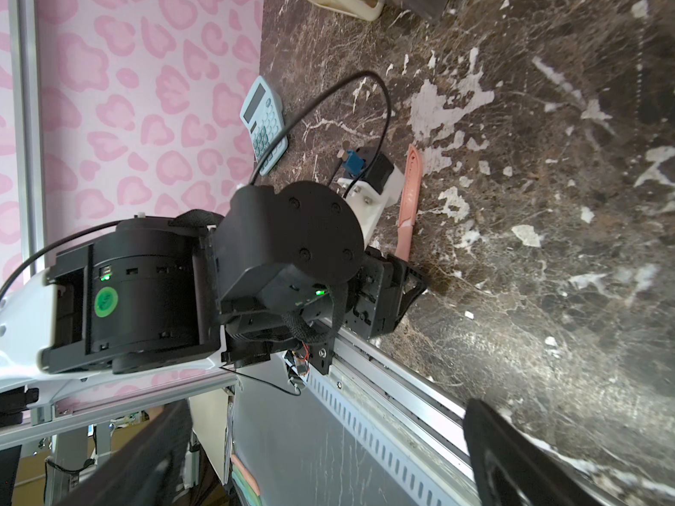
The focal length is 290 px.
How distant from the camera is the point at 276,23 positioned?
58.7 cm

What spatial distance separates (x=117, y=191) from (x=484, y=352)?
2.279 feet

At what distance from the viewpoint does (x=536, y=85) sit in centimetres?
23.8

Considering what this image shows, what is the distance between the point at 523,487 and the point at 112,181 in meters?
0.733

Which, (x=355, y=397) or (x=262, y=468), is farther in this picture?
(x=262, y=468)

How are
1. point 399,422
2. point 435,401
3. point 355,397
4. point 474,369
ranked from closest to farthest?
point 474,369, point 435,401, point 399,422, point 355,397

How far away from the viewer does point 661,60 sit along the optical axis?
0.188 m

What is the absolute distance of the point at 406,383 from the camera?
0.341 meters

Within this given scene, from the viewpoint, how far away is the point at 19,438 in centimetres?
51.3

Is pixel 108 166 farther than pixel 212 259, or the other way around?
pixel 108 166

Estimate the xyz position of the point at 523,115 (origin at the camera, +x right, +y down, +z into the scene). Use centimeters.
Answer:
(15.3, -10.6, 24.6)

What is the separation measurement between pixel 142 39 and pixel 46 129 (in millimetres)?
241

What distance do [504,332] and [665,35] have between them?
0.689 feet

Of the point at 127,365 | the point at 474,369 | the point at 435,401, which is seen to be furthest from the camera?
the point at 435,401

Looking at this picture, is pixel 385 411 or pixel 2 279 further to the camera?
pixel 2 279

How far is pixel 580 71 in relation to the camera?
21.8cm

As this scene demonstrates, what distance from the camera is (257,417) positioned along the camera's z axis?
658 millimetres

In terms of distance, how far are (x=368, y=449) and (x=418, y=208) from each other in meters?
0.299

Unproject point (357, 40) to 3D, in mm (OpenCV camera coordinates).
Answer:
(27, -273, 400)

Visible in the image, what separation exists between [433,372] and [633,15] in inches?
11.87

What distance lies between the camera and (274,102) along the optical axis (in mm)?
549

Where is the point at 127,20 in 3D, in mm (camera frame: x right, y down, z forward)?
(-405, -416, 537)

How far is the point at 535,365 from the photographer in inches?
9.45
